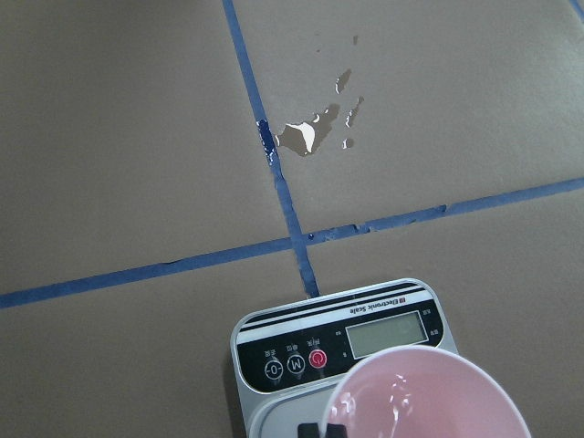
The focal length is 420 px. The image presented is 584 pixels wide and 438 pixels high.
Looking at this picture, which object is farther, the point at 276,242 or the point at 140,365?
the point at 276,242

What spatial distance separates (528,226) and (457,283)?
0.089m

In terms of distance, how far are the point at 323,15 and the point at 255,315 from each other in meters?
0.310

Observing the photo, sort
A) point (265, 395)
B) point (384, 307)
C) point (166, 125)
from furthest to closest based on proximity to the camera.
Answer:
point (166, 125) → point (384, 307) → point (265, 395)

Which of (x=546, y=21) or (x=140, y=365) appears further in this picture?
(x=546, y=21)

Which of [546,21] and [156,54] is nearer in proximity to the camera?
[156,54]

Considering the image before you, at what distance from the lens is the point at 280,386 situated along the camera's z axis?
0.890 ft

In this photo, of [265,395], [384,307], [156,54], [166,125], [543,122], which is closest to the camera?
[265,395]

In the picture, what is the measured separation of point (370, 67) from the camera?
40.9 cm

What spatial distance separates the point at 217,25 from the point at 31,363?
32.4 centimetres

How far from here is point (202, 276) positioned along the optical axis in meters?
0.311

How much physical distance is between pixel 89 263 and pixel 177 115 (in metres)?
0.141

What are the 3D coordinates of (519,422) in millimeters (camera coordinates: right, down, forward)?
(102, 90, 190)

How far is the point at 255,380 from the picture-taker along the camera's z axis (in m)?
0.271

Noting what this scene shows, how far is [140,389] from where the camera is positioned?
10.91 inches

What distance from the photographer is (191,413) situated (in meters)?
0.275

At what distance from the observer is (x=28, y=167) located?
0.327 metres

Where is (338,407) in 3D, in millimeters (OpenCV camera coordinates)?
(22, 89, 202)

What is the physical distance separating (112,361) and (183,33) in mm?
293

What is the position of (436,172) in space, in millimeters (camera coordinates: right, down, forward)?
(126, -43, 371)

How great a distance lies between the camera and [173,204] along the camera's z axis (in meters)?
0.329

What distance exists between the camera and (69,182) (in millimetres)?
326

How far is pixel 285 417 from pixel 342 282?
0.346ft
